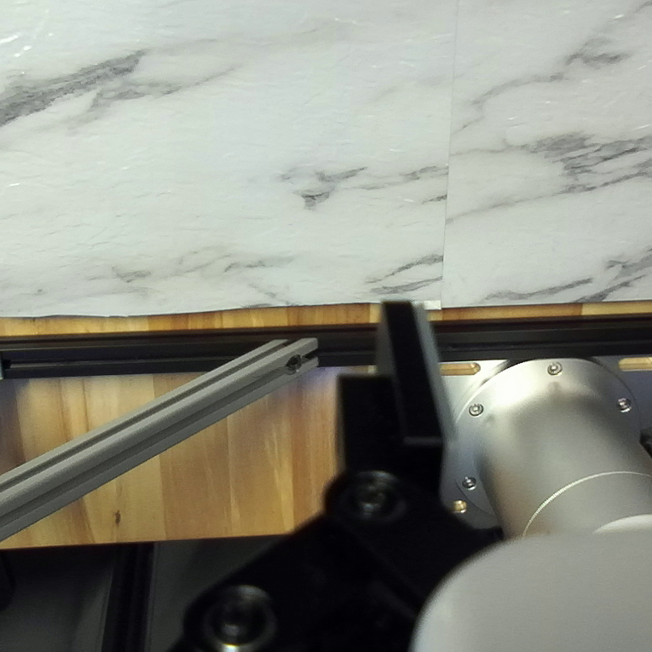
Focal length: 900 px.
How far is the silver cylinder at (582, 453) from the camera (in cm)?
51.4
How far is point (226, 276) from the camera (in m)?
0.533
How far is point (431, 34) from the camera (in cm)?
48.4
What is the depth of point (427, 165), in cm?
51.4
